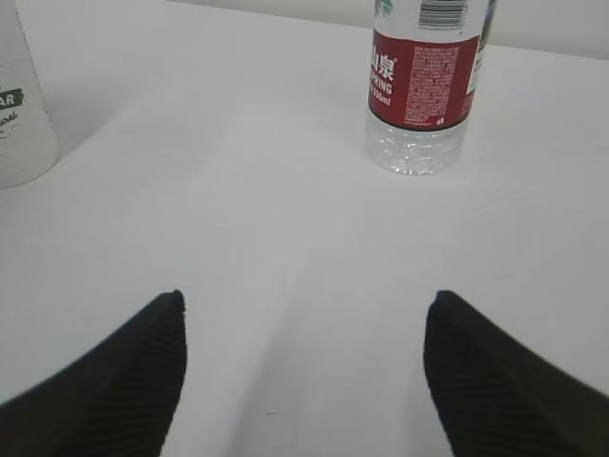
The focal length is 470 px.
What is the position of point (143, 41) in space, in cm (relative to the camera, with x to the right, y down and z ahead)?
(-15.6, -16.3, 45.1)

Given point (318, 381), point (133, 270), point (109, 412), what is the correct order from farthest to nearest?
point (133, 270)
point (318, 381)
point (109, 412)

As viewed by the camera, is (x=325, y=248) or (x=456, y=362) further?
(x=325, y=248)

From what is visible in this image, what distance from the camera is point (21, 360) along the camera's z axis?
0.217 m

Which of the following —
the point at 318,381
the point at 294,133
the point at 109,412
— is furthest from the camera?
the point at 294,133

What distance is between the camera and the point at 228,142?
0.333 metres

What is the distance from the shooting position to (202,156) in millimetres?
322

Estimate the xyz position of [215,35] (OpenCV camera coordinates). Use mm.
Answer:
(-89, -171, 458)

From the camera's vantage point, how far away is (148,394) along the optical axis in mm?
91

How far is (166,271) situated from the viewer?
0.252 metres

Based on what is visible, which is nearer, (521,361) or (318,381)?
(521,361)

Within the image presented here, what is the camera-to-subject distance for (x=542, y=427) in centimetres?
6.8

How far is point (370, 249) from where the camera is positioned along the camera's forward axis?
0.849 feet

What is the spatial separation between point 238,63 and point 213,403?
30.5 centimetres

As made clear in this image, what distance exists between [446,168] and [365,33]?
0.211m

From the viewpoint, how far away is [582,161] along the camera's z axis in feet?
1.005

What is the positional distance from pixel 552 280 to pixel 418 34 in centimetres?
14.3

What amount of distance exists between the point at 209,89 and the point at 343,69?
11.5 centimetres

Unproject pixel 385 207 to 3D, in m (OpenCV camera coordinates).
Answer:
(0.048, -0.003, 0.282)

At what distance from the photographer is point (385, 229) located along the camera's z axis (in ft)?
0.882

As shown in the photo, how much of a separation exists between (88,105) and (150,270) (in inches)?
7.44

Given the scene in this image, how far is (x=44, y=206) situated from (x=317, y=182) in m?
0.170
